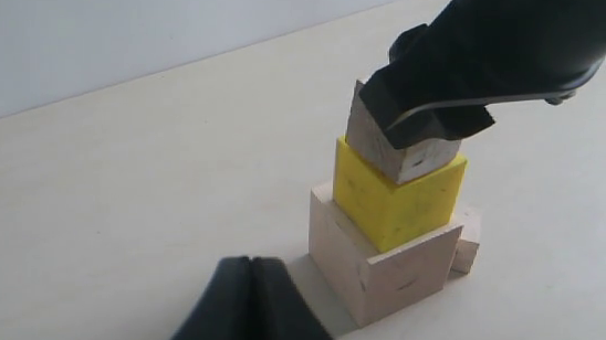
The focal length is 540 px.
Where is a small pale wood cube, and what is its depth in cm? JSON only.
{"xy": [376, 283], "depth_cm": 38.2}
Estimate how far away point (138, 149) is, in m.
0.585
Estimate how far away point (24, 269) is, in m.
0.473
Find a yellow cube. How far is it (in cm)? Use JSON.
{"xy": [393, 213], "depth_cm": 34.3}
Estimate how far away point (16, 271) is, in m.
0.473
